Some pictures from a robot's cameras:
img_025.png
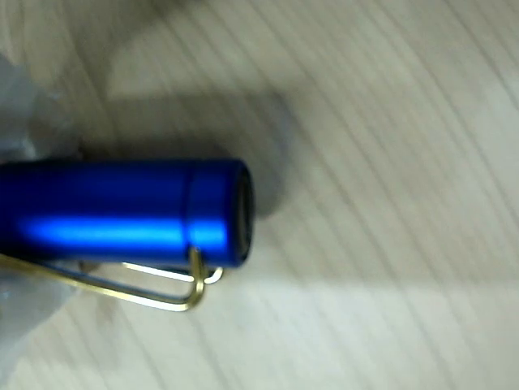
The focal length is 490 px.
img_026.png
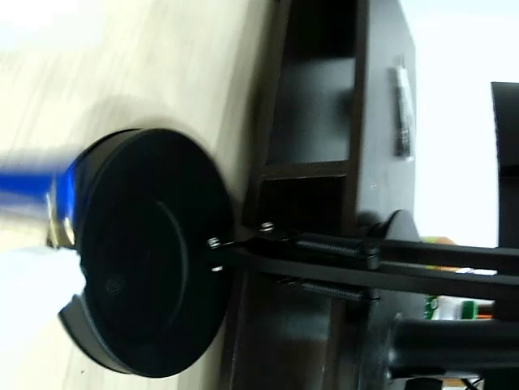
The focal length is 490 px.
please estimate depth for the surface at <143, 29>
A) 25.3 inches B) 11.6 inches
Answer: B)
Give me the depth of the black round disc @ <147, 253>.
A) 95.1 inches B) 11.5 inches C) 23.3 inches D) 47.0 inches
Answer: B)
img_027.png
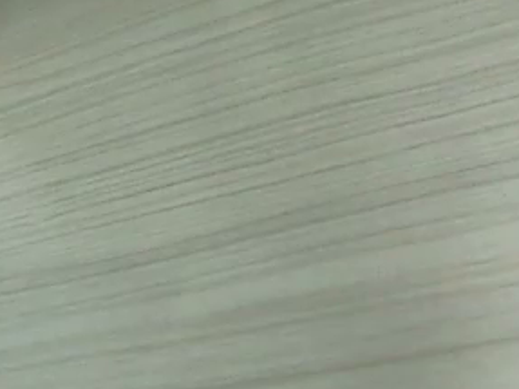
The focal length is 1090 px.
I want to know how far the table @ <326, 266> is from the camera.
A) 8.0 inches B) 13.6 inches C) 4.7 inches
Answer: C)
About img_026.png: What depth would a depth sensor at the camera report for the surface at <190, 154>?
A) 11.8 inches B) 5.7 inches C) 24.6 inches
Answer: A)
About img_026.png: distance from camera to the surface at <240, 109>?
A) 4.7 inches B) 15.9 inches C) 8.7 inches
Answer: B)
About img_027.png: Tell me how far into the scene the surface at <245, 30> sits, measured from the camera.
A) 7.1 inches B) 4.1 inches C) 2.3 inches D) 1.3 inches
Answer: A)
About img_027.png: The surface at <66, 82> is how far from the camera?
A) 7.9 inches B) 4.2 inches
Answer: A)
